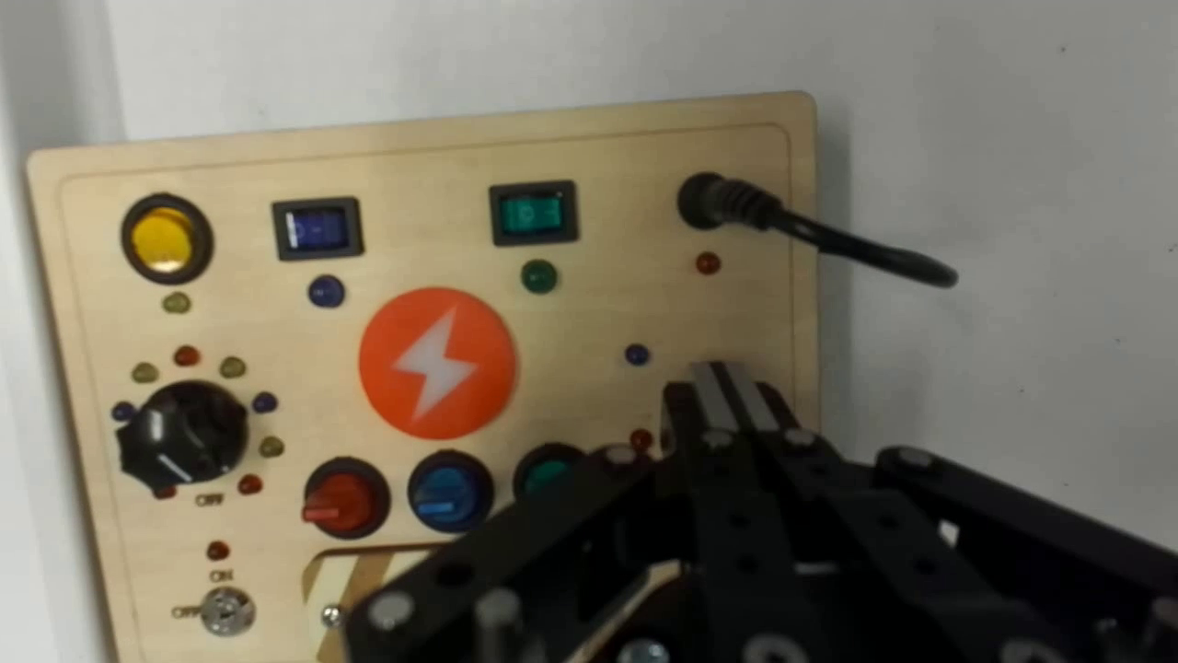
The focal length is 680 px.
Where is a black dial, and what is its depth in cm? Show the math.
Pixel: (184, 432)
Edges: (164, 389), (199, 483)
Apparent size = √((199 - 164)² + (483 - 389)²) = 100 px
Physical size ≈ 2.7 cm
Depth = focal length × physical size / apparent size = 680 × 2.7 / 100 = 18.4 cm
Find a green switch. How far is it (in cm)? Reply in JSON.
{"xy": [533, 215], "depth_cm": 17.1}
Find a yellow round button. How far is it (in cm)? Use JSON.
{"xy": [167, 239], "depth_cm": 17.7}
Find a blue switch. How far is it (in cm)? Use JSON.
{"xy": [319, 227], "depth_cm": 17.5}
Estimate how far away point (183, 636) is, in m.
0.194
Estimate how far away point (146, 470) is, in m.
0.172
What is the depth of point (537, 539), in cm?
9.9
